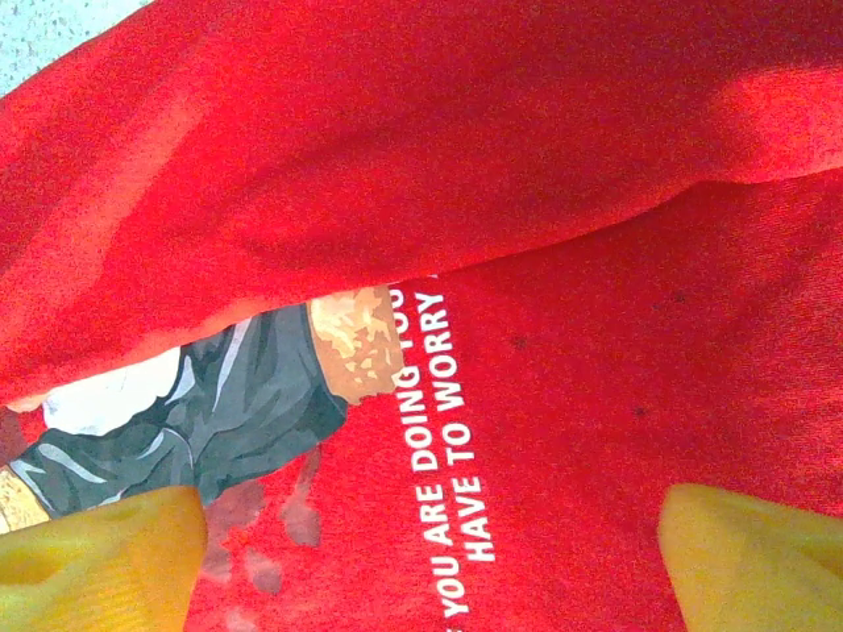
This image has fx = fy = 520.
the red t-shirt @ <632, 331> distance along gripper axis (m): 0.05
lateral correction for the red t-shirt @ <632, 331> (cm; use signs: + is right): 5
